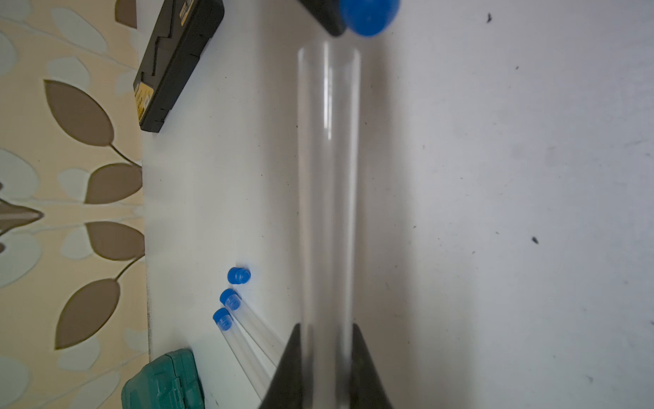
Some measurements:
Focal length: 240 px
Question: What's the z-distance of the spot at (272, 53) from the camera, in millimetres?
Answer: About 215 millimetres.

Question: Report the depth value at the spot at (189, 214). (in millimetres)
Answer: About 336 millimetres.

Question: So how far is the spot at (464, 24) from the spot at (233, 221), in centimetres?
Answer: About 24.7 centimetres.

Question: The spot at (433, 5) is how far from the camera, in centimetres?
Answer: About 12.9 centimetres.

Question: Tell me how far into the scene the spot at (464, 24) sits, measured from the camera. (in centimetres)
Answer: About 12.0 centimetres.

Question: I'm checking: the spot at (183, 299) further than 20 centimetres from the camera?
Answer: Yep.

